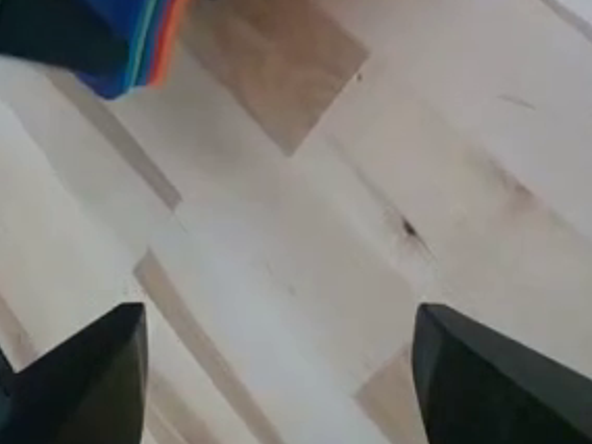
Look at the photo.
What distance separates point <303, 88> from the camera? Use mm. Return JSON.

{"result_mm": 241}

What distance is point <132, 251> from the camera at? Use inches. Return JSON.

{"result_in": 11.3}

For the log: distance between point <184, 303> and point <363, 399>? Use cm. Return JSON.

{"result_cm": 8.3}

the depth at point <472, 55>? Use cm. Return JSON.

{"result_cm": 21.1}

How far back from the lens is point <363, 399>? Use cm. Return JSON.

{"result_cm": 23.5}

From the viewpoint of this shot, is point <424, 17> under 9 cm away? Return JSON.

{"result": false}

